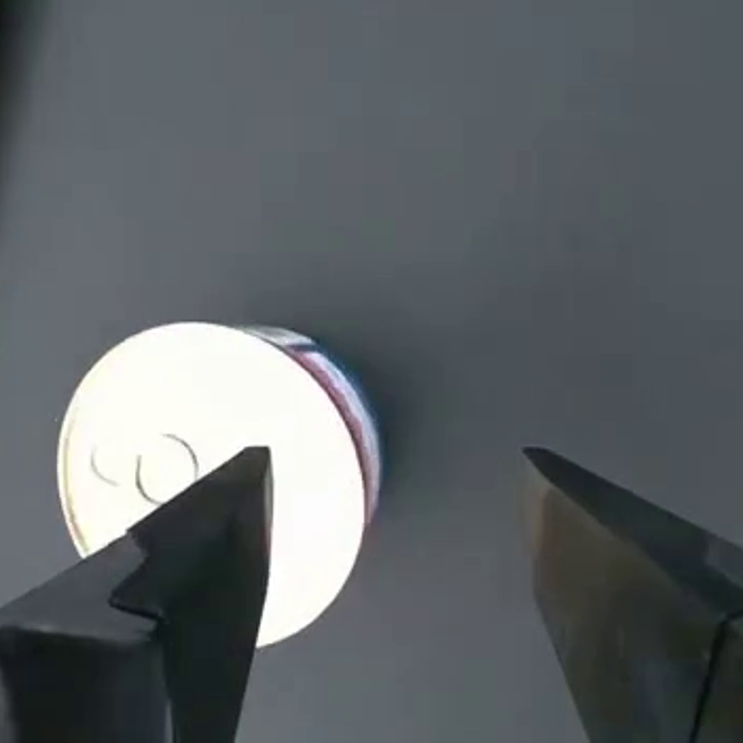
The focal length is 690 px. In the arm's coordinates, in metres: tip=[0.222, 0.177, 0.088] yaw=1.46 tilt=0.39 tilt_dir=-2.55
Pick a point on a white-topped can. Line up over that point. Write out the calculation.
White-topped can: pixel (159, 437)
Going straight down, the gripper lands at: (451, 419)
Error right in the image ≈ -0.065 m
Error up in the image ≈ 0.000 m
Image right, in the arm's axes = (cos(yaw), sin(yaw)) = (cos(1.46), sin(1.46)) = (0.111, 0.994)
Image up, in the arm's axes = (-sin(yaw), cos(yaw)) = (-0.994, 0.111)
Move = error right × image right + error up × image up = -0.065 × (0.111, 0.994) + 0.000 × (-0.994, 0.111) = (-0.007, -0.065) m
New position = tip + move = (0.222, 0.177) + (-0.007, -0.065) = (0.215, 0.112) m
Distance to move = √((-0.007)² + (-0.065)²) = 0.065 m
Lined up before moving (within 0.02 m)? 0.065 ≥ 0.02, so no
